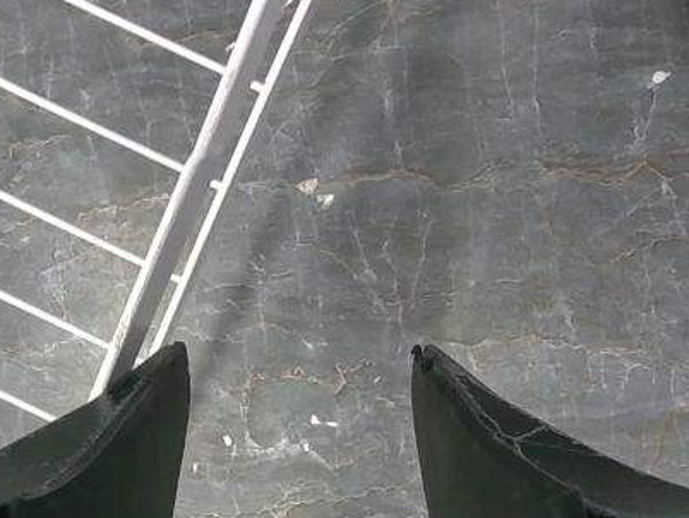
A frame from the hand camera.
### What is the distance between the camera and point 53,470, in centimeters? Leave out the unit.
7.8

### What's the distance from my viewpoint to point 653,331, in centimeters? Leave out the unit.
21.9

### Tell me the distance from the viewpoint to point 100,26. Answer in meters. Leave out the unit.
0.210

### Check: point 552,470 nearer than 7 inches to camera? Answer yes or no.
yes

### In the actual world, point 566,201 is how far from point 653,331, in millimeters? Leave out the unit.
51

